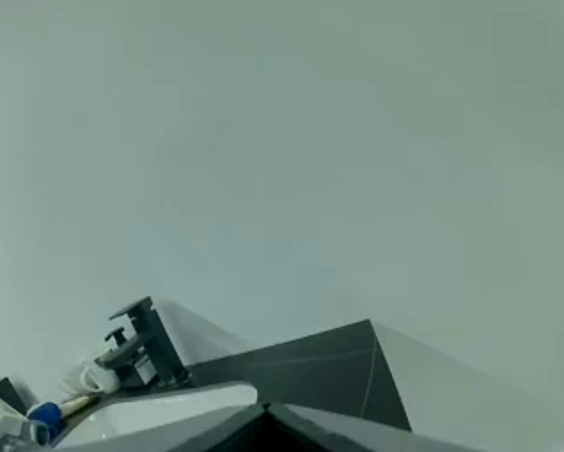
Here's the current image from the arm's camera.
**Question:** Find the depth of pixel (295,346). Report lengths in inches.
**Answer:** about 17.3 inches

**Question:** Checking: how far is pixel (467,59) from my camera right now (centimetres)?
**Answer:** about 40.6 centimetres

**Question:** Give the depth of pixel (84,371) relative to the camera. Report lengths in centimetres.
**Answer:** about 45.6 centimetres

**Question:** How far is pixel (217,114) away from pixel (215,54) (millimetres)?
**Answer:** about 115 millimetres

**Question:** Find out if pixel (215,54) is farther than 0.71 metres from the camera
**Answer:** no

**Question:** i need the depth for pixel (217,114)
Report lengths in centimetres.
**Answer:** about 45.9 centimetres

